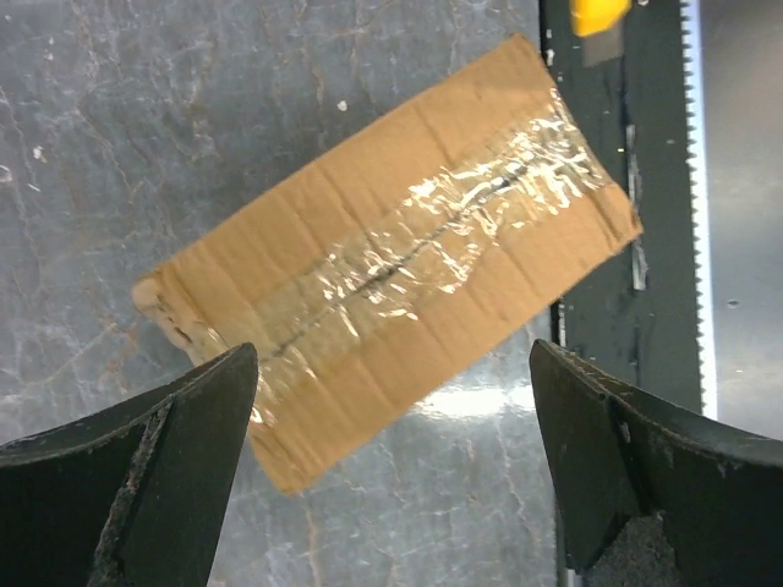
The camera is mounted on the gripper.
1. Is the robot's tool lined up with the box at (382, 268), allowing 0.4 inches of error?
no
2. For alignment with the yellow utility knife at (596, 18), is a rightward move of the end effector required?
yes
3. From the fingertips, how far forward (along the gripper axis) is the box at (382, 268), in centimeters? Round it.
That'd be 6 centimeters.
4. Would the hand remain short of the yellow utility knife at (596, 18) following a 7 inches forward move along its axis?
yes
